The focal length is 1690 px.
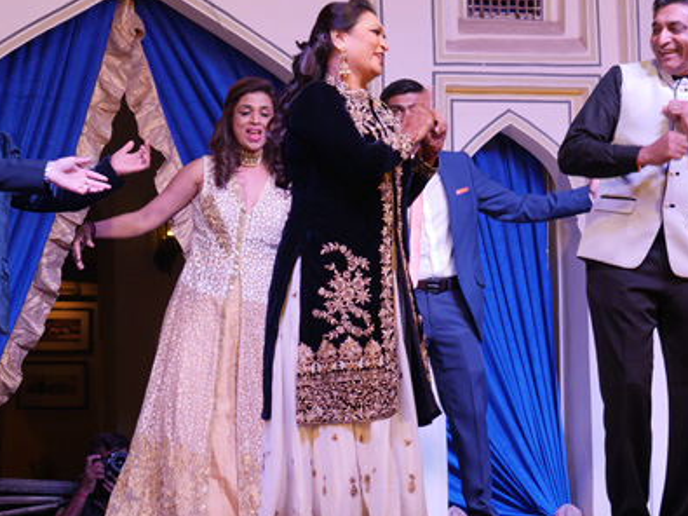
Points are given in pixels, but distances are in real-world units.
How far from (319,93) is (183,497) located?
6.89ft

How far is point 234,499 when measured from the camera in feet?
19.3

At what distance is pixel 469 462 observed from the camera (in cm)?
626

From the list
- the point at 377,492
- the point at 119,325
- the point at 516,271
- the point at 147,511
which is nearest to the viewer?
the point at 377,492

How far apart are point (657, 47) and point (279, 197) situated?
1.82 m

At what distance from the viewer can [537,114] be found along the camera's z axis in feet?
25.0

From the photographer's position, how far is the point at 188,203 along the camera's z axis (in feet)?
20.1

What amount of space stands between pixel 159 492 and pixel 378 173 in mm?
2152

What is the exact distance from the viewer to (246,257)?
6.00 metres

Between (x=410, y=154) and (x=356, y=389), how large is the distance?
60 centimetres

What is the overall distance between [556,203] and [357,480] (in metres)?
2.73

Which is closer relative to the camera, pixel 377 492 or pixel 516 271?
pixel 377 492

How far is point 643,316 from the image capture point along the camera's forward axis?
452cm

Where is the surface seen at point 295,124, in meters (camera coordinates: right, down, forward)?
(-0.12, -0.33, 4.25)

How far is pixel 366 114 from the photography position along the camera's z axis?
420 centimetres

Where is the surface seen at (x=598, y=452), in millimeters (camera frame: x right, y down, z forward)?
(1128, 861, 7502)

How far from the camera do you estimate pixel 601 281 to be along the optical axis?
15.0 ft

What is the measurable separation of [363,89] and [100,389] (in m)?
7.45

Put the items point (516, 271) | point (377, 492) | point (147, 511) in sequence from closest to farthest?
point (377, 492), point (147, 511), point (516, 271)

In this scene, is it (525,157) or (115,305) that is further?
(115,305)

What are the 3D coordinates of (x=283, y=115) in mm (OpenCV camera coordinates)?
(-168, -391, 4660)

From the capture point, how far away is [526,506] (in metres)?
7.53

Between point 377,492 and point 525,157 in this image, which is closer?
point 377,492
